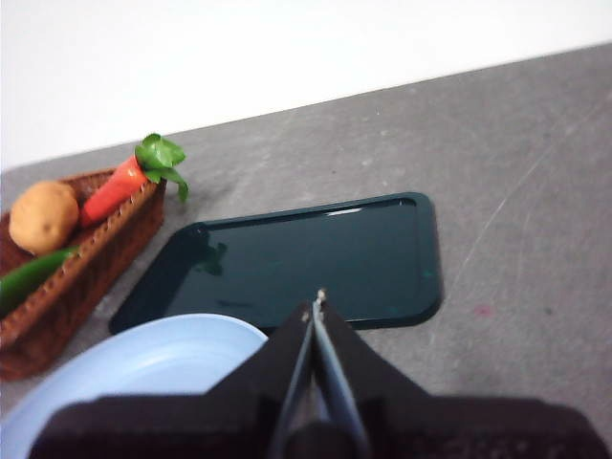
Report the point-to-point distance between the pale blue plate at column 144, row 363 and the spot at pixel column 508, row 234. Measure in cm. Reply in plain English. Looks like 28.7 cm.
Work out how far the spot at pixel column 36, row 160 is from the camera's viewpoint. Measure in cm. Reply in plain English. I'd say 91.2 cm.
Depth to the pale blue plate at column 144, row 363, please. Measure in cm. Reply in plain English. Close to 31.1 cm.
